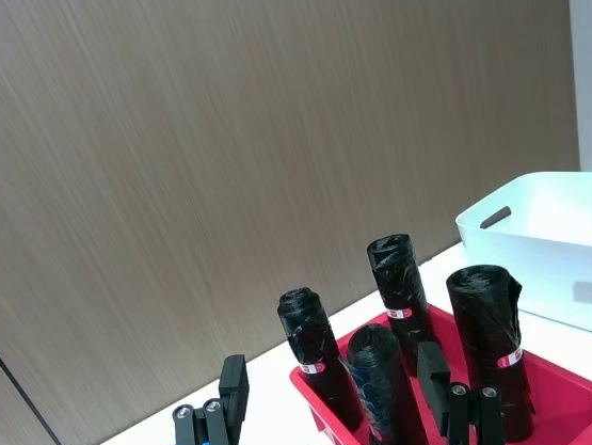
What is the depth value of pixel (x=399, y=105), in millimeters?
About 631 millimeters

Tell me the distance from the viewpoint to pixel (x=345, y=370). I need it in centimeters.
About 41.8 centimeters

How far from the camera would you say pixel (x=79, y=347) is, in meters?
About 0.511 meters

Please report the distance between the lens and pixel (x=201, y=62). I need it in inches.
About 20.1 inches

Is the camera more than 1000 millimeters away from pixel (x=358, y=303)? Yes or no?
No

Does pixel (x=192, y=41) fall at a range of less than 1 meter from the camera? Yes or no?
Yes

